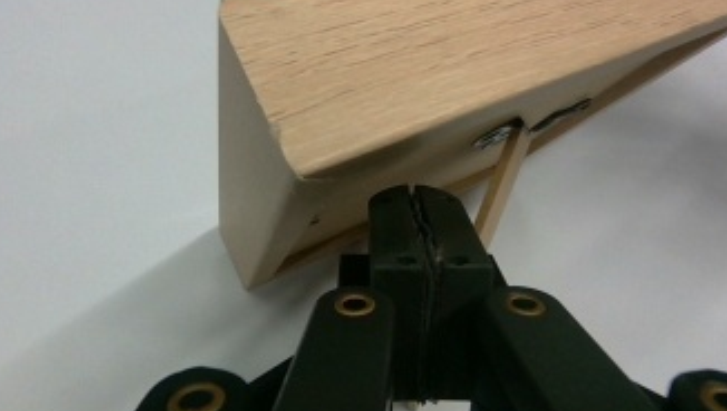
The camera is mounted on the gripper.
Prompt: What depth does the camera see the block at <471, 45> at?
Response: about 2.8 inches

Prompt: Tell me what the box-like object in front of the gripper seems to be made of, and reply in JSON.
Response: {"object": "box-like object", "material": "wood or wood-grain board"}

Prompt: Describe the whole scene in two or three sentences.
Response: A black two-fingered gripper with brass-coloured rings at its joints reaches in from the bottom of the view, its fingers closed together. In front of it is a box-like object with a light wood-grain top and paler sides, with a thin strip of wood sticking out from its near side. It rests on a plain white surface with soft shadows.

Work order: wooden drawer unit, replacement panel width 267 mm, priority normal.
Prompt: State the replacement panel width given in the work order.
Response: The replacement panel width is 267 mm.

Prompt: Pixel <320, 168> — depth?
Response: about 2.6 inches

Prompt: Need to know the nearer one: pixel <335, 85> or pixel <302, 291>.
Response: pixel <335, 85>

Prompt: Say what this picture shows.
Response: The picture shows a closed black gripper next to a light wood-grained, box-like object on a white surface.

